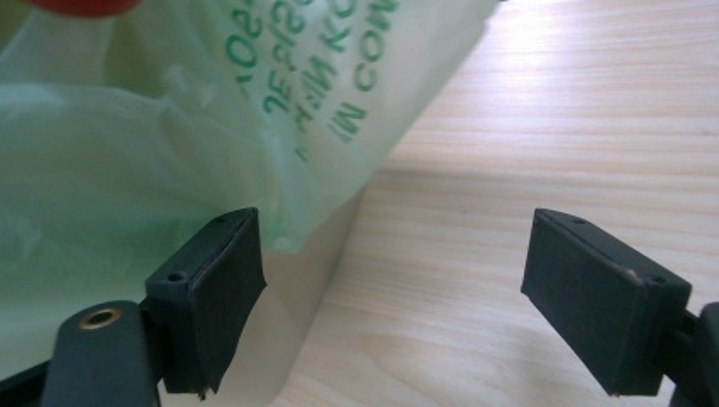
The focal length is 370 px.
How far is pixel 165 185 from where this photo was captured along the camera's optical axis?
0.259 ft

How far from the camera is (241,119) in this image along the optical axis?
8.8cm

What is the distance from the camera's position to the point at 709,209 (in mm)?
134

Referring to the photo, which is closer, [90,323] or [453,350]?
[90,323]

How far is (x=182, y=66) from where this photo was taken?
0.077m

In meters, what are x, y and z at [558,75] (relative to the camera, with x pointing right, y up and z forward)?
(0.106, 0.068, 0.194)

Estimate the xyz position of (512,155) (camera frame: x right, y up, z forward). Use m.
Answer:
(0.073, 0.023, 0.175)

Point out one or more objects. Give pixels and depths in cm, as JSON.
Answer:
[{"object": "green bag", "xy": [153, 144], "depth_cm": 7.4}]

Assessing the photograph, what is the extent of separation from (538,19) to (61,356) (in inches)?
10.56

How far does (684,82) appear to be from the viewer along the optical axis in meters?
0.168

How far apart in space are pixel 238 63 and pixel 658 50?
208 millimetres

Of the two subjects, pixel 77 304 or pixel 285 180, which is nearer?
pixel 77 304

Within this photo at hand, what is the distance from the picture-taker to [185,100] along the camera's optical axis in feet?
0.256

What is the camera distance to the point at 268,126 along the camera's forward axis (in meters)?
0.096

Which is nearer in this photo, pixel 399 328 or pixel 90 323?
pixel 90 323

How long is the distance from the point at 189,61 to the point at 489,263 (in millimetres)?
127

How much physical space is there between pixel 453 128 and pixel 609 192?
7.9 cm

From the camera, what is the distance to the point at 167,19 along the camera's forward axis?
7.3 cm
